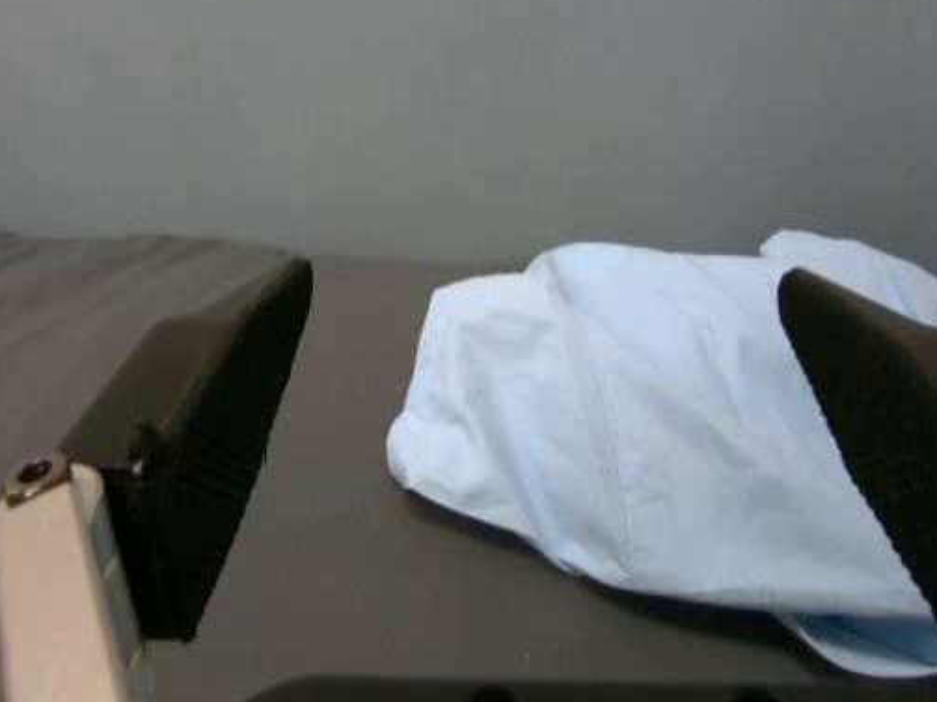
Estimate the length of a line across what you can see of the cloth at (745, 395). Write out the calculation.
Physical size ≈ 28.4 cm
Edges: (714, 603), (769, 238)
Size in pixels = √((769 - 714)² + (603 - 238)²) = 369 px
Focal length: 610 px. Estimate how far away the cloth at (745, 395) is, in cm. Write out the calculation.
Depth = focal length × physical size / size in pixels = 610 × 28.4 / 369 = 46.9 cm
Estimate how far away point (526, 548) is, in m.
0.42
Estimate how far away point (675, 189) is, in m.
0.77
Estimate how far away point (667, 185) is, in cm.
76.6
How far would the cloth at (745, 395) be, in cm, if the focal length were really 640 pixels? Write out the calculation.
Depth = focal length × physical size / size in pixels = 640 × 28.4 / 369 = 49.3 cm
